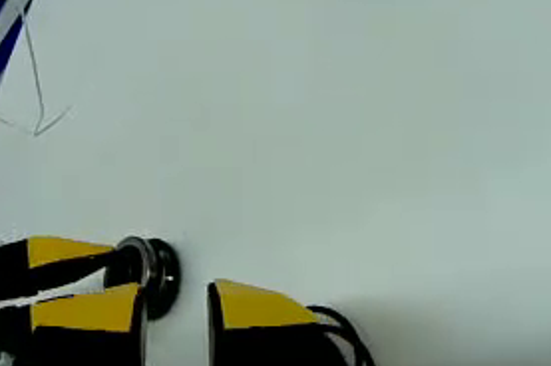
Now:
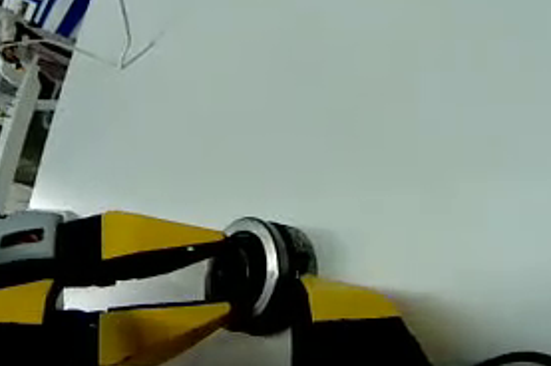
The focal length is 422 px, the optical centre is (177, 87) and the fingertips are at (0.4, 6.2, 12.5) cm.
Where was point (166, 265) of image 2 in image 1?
[74, 274]
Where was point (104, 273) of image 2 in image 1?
[29, 286]
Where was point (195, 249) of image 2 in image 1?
[95, 258]
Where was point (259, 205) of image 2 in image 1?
[143, 231]
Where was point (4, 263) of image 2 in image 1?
out of view
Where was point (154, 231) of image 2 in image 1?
[66, 248]
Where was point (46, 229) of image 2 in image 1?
out of view
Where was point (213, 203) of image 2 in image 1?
[111, 233]
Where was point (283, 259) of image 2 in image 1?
[153, 263]
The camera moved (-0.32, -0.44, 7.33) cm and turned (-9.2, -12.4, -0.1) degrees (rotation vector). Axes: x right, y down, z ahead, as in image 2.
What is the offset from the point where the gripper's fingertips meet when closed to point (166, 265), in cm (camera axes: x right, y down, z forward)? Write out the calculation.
Match in image 1: (74, 274)
Lens distortion: too large to triangulate
Estimated depth ≈ 14.8 cm
Right of the camera ≈ -0.4 cm
Down from the camera ≈ 6.7 cm
Offset = (right, down, depth) - fingertips = (-0.4, 6.7, 14.8) - (0.4, 6.2, 12.5) = (-0.8, 0.5, 2.3) cm
Between the fingers? no
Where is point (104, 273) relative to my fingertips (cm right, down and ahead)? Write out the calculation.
Match in image 1: (29, 286)
Lens distortion: too large to triangulate
Estimated depth ≈ 15.0 cm
Right of the camera ≈ -2.8 cm
Down from the camera ≈ 7.2 cm
Offset = (right, down, depth) - fingertips = (-2.8, 7.2, 15.0) - (0.4, 6.2, 12.5) = (-3.2, 1.0, 2.5) cm
Between the fingers? no
